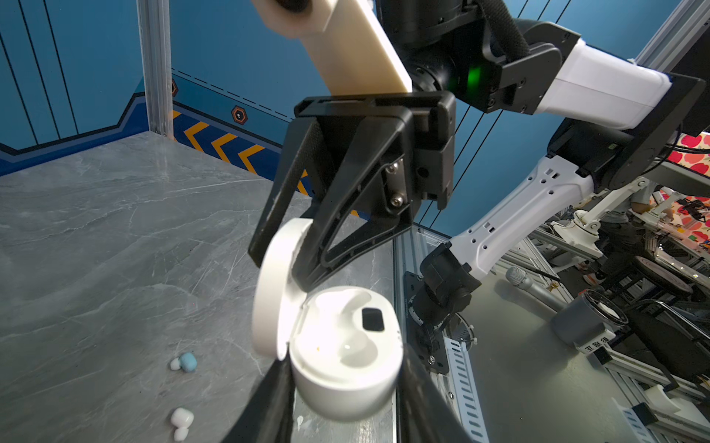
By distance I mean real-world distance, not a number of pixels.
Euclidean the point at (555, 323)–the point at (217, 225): 794 millimetres
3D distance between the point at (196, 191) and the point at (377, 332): 577 millimetres
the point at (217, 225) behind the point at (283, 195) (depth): 364 millimetres
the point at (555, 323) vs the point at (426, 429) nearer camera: the point at (426, 429)
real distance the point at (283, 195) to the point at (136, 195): 511 millimetres
